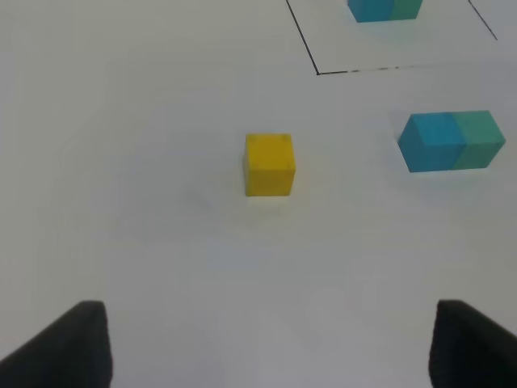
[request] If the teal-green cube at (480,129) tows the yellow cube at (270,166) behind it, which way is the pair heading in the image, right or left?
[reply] Right
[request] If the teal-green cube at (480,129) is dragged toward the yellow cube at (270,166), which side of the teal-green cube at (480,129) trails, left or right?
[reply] Right
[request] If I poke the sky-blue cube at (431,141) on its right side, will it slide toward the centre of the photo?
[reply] Yes
